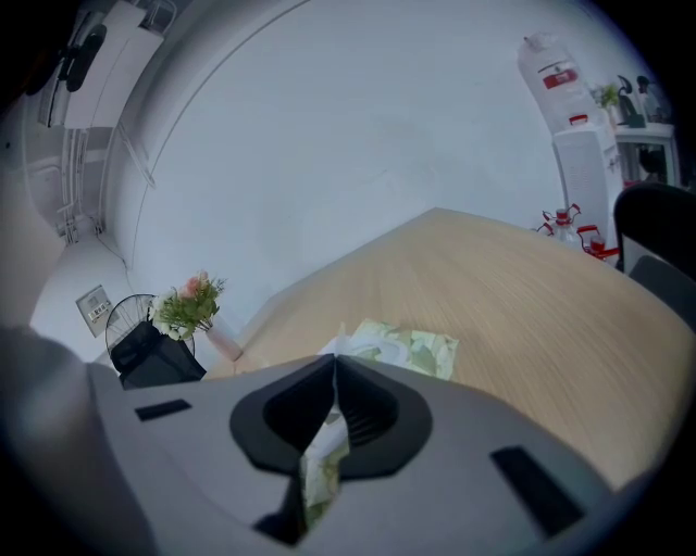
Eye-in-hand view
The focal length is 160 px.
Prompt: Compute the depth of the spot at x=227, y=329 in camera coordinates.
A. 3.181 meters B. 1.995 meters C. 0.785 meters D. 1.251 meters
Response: D.

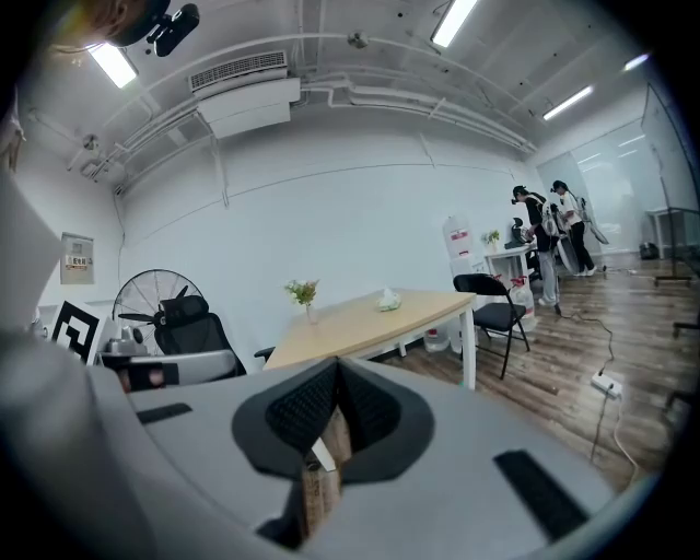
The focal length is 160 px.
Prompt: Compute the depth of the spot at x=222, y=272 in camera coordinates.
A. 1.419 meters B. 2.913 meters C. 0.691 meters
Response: A.

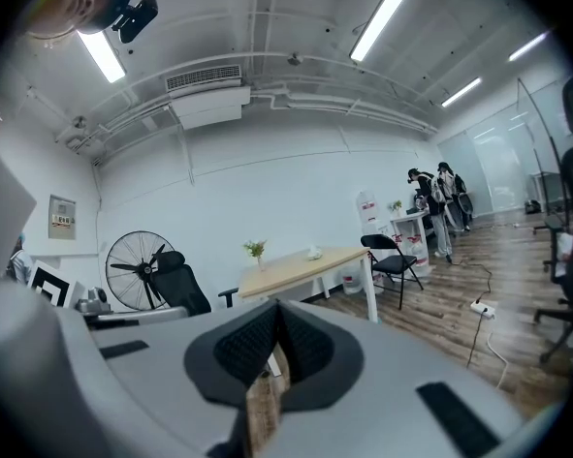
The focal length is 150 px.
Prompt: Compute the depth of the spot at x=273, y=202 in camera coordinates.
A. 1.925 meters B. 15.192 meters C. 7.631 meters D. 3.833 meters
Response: A.

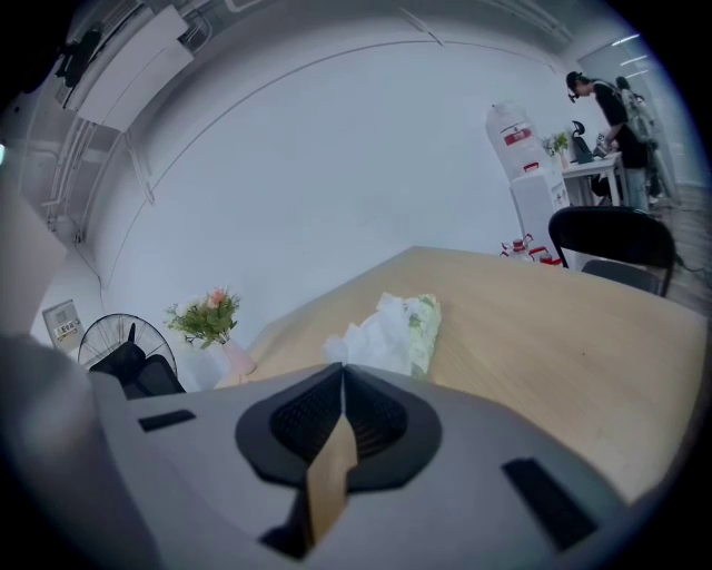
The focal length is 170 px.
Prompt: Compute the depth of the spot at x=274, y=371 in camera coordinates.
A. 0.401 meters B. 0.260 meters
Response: A.

